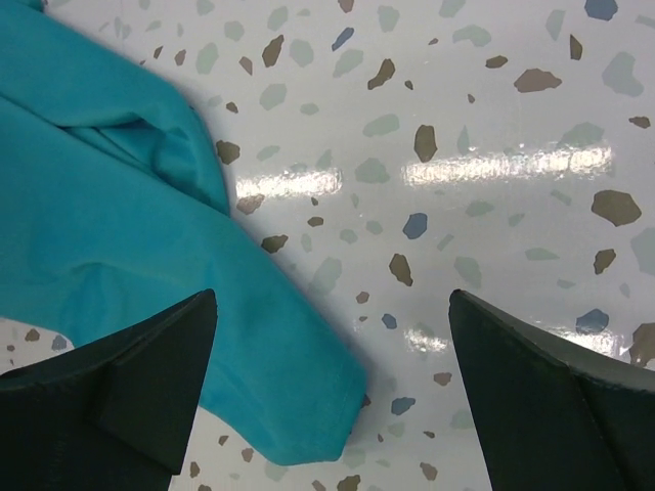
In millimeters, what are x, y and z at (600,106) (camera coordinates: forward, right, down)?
(192, 128, -70)

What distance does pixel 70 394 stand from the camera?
0.221 feet

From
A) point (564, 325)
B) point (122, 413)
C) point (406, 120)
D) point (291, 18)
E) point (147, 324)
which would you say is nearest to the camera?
point (122, 413)

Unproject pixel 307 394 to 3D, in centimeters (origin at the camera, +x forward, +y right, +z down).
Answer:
(22.4, -1.6, 7.9)

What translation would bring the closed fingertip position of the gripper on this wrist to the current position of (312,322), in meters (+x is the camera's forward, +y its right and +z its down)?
(0.082, -0.012, 0.023)

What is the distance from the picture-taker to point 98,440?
76 millimetres

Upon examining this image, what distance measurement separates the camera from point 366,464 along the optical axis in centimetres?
24.1

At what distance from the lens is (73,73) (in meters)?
0.287

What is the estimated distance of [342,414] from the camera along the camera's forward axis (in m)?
0.221

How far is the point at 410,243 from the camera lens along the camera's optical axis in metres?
0.226

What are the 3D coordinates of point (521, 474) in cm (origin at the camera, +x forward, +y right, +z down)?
(9.3, 4.3, 5.2)

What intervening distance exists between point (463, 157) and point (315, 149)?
8.6 centimetres

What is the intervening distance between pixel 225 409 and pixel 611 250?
23.1 cm

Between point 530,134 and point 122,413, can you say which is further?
point 530,134

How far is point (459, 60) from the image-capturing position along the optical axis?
0.213m

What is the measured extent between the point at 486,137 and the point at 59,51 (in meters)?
0.305

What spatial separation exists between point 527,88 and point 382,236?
0.107 m

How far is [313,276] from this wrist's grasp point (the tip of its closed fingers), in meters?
0.099

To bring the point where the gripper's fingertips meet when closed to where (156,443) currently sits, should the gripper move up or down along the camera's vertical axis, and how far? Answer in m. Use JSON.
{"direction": "down", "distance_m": 0.030}

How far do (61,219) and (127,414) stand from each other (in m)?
0.269

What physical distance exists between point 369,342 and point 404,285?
0.040 metres

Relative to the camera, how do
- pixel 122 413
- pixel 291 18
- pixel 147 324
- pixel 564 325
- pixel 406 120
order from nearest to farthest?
pixel 122 413 → pixel 147 324 → pixel 564 325 → pixel 406 120 → pixel 291 18

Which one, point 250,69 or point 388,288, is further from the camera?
point 250,69

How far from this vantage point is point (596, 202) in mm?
194

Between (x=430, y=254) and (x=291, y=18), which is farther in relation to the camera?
(x=291, y=18)

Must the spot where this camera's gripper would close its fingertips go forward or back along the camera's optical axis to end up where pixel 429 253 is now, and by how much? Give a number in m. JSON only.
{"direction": "forward", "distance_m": 0.073}

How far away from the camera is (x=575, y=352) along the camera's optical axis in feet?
0.288
